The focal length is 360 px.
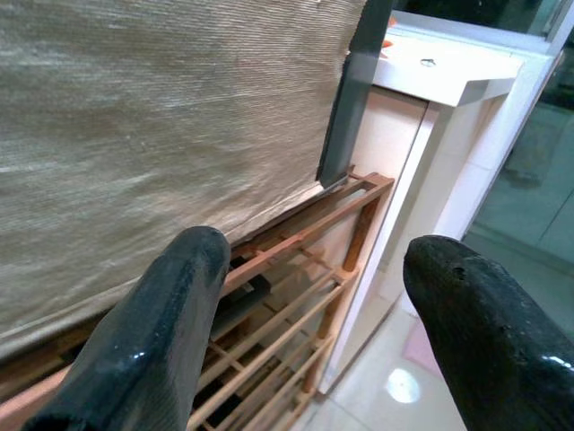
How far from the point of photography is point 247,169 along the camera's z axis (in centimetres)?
28.2

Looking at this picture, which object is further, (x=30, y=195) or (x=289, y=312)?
(x=289, y=312)

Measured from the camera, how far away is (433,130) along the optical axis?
0.54 m

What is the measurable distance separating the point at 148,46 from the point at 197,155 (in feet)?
0.24

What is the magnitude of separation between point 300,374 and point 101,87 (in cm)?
65.3

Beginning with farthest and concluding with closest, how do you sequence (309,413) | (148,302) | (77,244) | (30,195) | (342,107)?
(309,413), (342,107), (77,244), (30,195), (148,302)

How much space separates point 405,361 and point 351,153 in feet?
2.72

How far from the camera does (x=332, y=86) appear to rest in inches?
13.29

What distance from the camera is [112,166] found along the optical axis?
18.5cm

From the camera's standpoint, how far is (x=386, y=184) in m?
0.56

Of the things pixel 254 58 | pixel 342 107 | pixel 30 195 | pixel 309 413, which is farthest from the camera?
pixel 309 413

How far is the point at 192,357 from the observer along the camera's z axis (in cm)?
7.5

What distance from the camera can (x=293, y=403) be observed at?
83.3 cm

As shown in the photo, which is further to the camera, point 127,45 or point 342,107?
point 342,107

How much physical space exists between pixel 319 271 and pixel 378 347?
554 millimetres

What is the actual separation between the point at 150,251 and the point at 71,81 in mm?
113

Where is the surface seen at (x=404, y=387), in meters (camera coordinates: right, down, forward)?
(0.321, 0.483, 0.979)

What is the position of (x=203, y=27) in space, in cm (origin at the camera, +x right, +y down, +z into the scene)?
(-4.7, -10.1, 19.3)

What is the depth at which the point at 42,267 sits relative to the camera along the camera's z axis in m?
0.18

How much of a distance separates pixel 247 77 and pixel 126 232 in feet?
0.41

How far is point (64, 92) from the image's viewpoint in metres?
0.15

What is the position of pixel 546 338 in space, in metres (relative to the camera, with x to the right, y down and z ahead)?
(0.042, 0.020, 0.058)

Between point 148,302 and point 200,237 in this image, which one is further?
point 200,237
